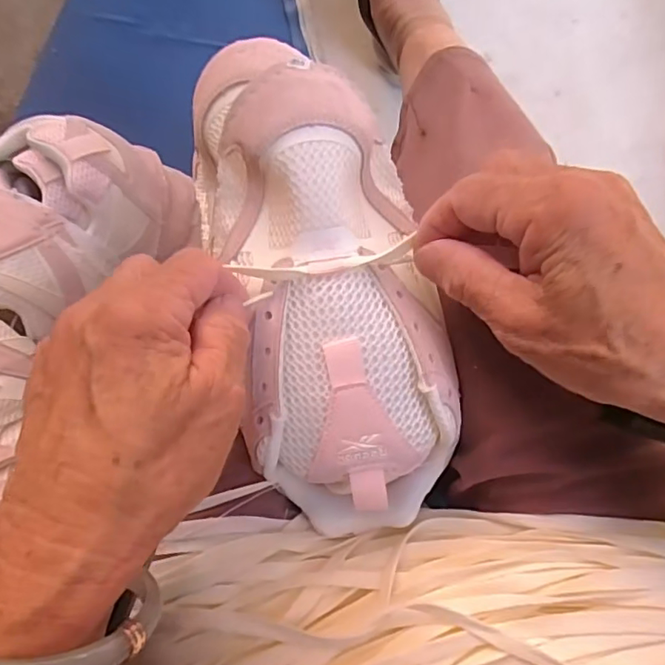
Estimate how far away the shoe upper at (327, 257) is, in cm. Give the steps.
Edge pixels: (264, 37), (371, 529)
Real size ≈ 23.5 cm
Apparent size = √((371 − 264)² + (529 − 37)²) = 504 px
Focal length ≈ 540 px
Distance from the camera = focal length × real size / apparent size = 540 × 23.5 / 504 = 25.2 cm
